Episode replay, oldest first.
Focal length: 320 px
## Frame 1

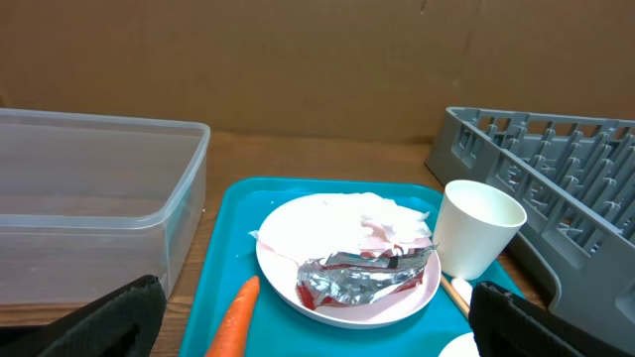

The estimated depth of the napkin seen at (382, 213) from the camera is thirty-five centimetres.
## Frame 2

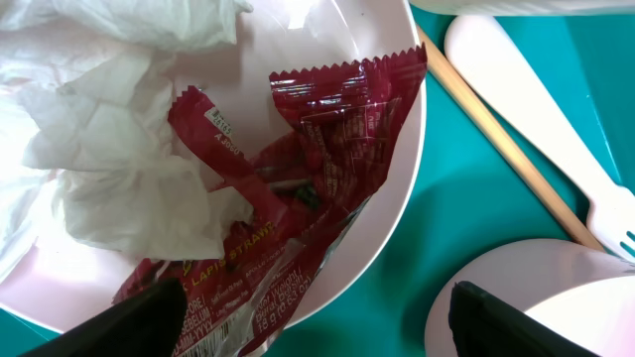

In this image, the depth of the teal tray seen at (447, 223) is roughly fifteen centimetres.
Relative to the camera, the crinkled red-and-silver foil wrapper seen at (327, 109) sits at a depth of nine centimetres.
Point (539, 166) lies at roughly fourteen centimetres from the camera.
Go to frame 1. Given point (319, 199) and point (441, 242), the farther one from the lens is point (319, 199).
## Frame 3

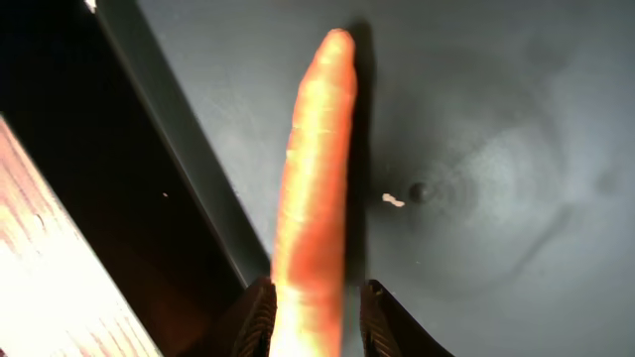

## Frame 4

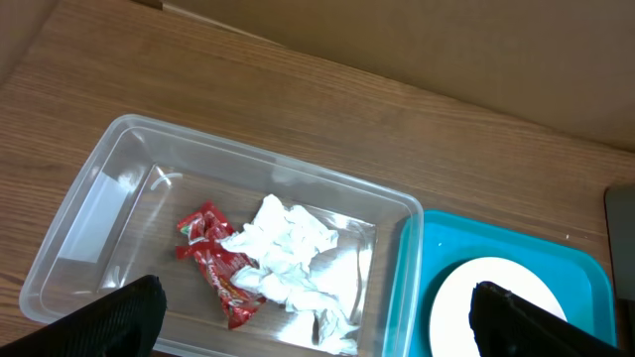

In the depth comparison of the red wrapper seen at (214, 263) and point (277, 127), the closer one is the red wrapper seen at (214, 263).
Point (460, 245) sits forty-three centimetres from the camera.
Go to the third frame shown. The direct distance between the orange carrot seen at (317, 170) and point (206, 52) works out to six centimetres.
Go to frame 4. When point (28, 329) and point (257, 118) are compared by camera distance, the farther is point (257, 118).
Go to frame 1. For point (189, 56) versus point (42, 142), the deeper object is point (189, 56).
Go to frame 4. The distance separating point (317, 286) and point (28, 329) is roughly twenty-nine centimetres.
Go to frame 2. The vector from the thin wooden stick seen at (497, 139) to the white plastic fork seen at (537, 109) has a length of two centimetres.
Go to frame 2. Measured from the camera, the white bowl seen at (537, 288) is twelve centimetres away.
